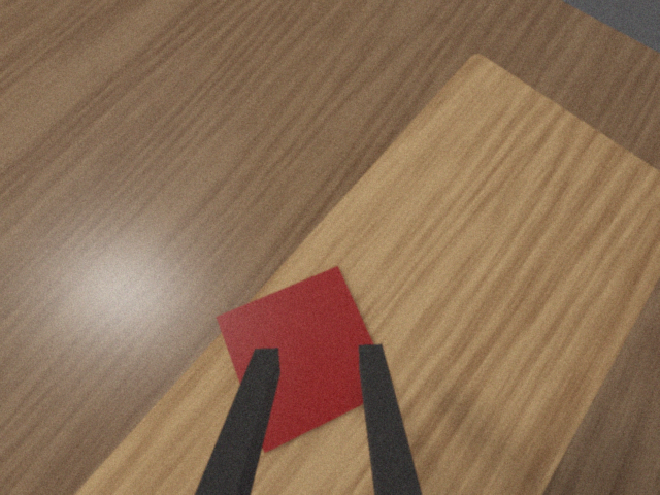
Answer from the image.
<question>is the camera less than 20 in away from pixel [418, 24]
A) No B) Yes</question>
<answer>B) Yes</answer>
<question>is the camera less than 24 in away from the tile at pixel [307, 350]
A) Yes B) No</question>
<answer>A) Yes</answer>
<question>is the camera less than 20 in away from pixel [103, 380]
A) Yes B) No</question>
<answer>A) Yes</answer>
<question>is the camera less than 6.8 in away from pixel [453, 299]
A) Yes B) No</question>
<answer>B) No</answer>
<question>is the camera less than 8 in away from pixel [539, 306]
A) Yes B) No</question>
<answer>B) No</answer>
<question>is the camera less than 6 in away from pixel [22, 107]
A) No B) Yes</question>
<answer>A) No</answer>
